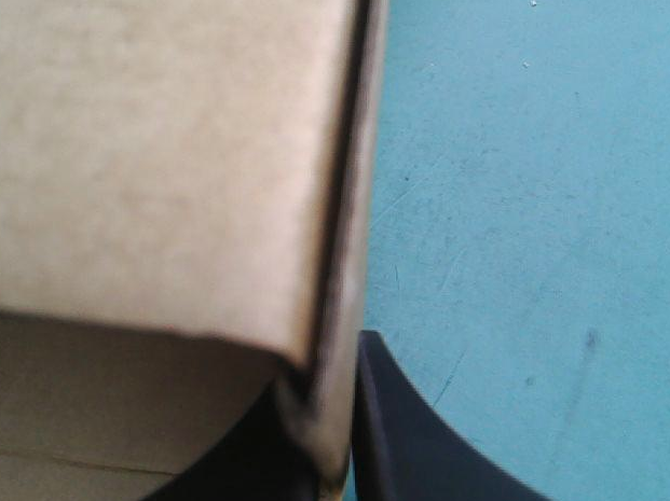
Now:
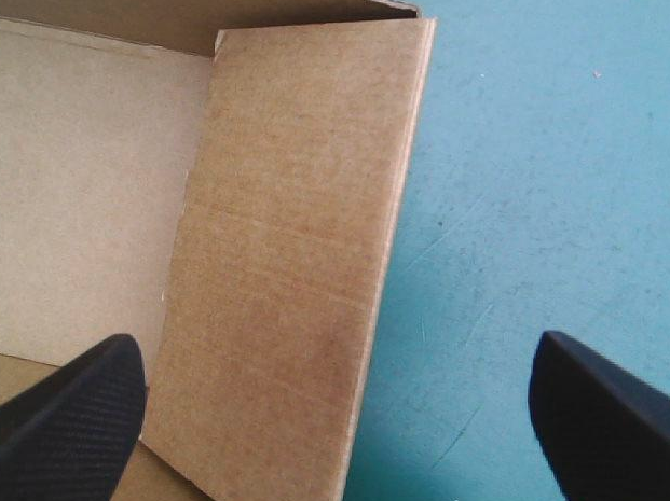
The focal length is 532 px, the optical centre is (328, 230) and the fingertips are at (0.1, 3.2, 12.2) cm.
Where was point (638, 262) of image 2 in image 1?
[593, 208]
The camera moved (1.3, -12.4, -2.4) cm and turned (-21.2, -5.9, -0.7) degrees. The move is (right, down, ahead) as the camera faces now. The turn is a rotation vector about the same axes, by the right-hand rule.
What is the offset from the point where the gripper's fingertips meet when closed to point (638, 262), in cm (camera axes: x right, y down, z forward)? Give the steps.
Match in image 1: (593, 208)
Lens distortion: small
With the camera's turn undone = (593, 208) rotated by (21.2, 5.9, 0.7) degrees = (696, -6)
Parallax in y = -6 - 262 = -268 px
Pixels from centre = -6 - 230 = -236 px
Depth = (focal length · move down - pixels from centre · move ahead) / parallax = (532 · (-12.4) - (-236) · (-2.4)) / (-268) = (-6596.8 - 566.4) / (-268) = -7163.2 / (-268) = 26.7 cm
Right of the camera ≈ 15.3 cm
Down from the camera ≈ 1.6 cm
From the fingertips = (right, down, depth) - fingertips = (15.3, 1.6, 26.7) - (0.1, 3.2, 12.2) = (15.2, -1.6, 14.5) cm
Would the fingertips close on that exact spot? no
